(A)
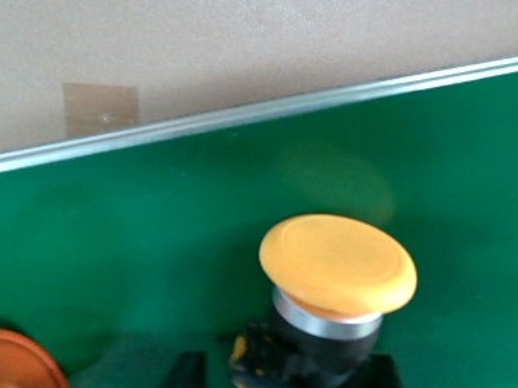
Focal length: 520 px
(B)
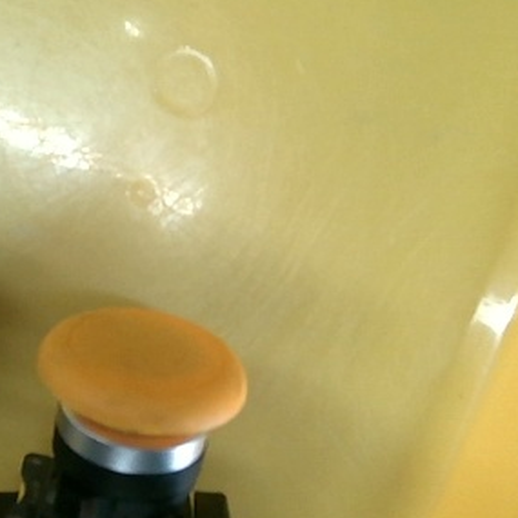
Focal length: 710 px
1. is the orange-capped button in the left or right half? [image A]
Right.
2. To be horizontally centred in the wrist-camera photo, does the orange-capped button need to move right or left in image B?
Right.
